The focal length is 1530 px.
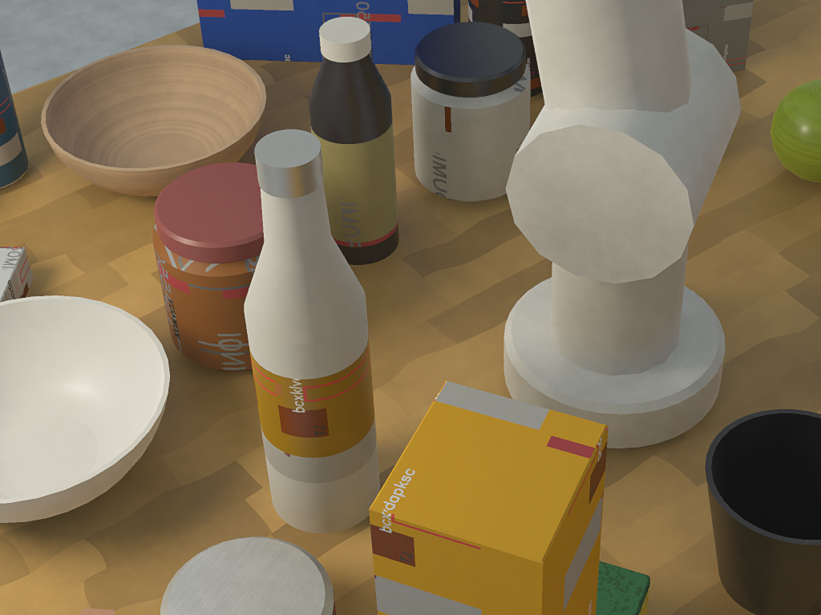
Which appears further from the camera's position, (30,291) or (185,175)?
(30,291)

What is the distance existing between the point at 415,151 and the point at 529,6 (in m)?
0.302

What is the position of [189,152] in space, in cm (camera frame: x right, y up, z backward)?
(-15.6, 11.0, -108.2)

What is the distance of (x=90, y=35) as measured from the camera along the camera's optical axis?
2733 millimetres

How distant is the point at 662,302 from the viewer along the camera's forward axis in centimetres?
82.5

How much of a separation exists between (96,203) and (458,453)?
544mm

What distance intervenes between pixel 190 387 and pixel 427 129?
23.7 centimetres

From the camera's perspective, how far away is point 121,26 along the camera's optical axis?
9.036ft

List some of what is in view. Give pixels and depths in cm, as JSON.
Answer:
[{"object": "jar", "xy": [469, 109], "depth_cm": 97.6}]

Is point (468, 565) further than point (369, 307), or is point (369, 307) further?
point (369, 307)

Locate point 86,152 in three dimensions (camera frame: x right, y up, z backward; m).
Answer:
(-0.228, 0.109, -1.072)

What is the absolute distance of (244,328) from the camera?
88.8 cm

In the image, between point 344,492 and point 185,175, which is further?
point 185,175

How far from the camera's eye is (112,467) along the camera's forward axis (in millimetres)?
789

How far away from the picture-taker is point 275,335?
73.0 cm

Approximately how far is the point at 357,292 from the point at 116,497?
204 mm

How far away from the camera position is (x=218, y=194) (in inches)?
34.86

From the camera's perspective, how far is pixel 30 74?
2644 mm
